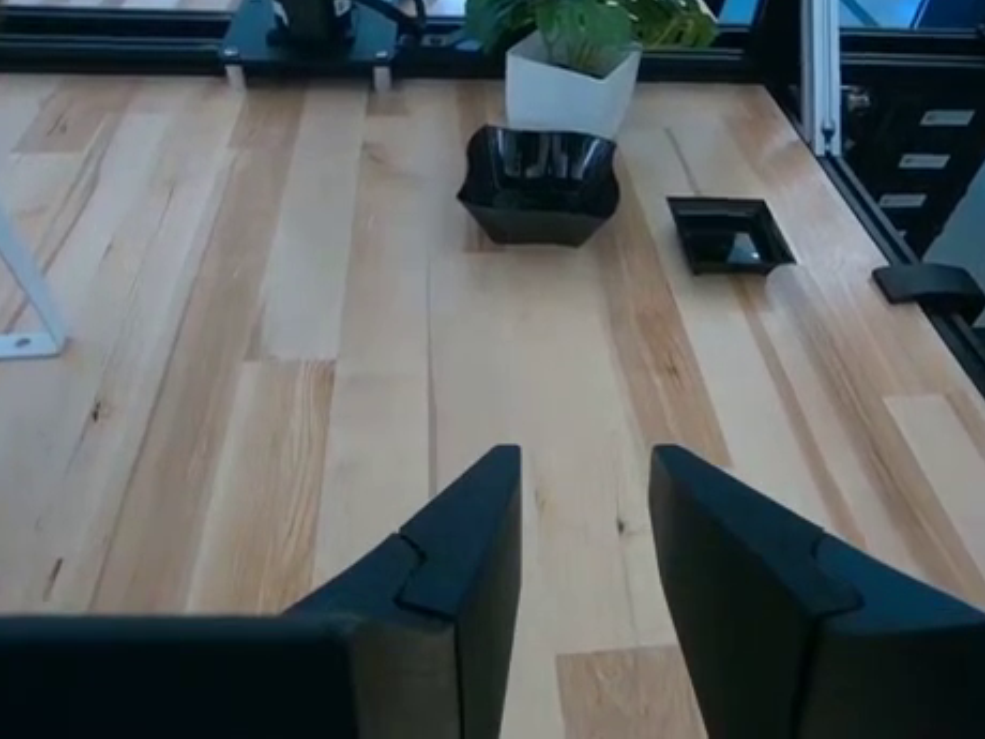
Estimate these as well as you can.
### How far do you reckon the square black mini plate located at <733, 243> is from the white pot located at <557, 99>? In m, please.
The distance of the square black mini plate located at <733, 243> from the white pot located at <557, 99> is about 0.140m.

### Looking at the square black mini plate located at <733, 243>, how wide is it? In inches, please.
The estimated width of the square black mini plate located at <733, 243> is 2.3in.

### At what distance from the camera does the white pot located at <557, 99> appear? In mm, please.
The camera is separated from the white pot located at <557, 99> by 430mm.

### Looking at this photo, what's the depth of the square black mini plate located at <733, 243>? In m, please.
From the lens, the square black mini plate located at <733, 243> is about 0.410m away.

